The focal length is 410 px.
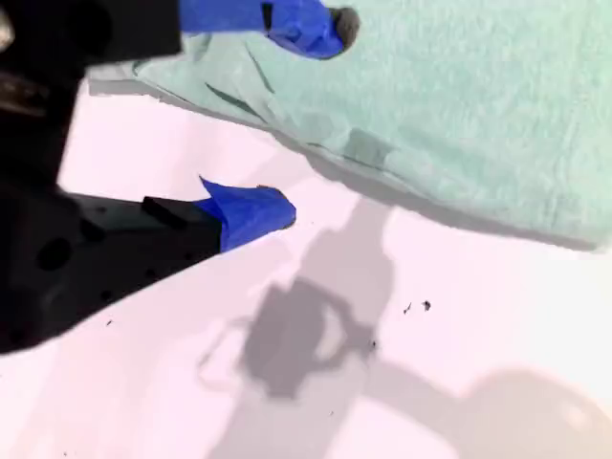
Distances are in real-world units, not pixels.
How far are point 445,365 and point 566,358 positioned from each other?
3.4cm

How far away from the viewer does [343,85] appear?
0.17m

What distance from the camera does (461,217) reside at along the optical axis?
13.7cm

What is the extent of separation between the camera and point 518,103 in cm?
13.5

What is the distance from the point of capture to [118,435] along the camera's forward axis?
209 millimetres

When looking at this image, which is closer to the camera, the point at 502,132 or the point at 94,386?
the point at 502,132

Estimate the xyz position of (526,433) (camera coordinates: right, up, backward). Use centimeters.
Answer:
(5.7, -6.7, -12.1)

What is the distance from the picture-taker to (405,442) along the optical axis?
13.8cm

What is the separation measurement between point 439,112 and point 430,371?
9.7cm

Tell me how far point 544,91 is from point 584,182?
35mm

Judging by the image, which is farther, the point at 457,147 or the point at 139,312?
the point at 139,312

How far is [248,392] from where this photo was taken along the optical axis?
0.17 m

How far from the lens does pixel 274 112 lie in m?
0.18

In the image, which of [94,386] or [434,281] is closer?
[434,281]

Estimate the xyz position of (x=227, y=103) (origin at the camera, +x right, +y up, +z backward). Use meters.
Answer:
(-0.047, 0.061, -0.196)

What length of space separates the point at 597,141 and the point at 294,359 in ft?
0.43

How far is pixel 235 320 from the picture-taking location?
18.0 centimetres

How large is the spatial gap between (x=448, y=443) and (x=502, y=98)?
4.82 inches

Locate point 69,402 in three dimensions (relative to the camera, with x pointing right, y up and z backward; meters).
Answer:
(-0.141, -0.109, -0.231)

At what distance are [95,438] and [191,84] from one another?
20.5 cm

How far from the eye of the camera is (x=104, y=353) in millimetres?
219
